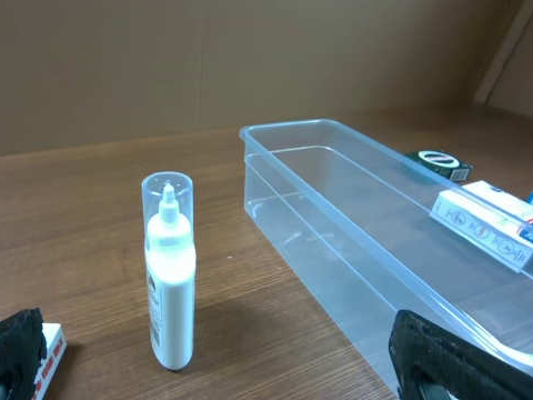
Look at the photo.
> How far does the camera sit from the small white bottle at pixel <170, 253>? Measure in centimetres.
20.7 centimetres
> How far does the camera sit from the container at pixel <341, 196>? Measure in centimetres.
43.7 centimetres
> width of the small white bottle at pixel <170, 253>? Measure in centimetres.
2.8 centimetres
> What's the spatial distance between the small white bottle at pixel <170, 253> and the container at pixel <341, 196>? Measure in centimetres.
29.2 centimetres
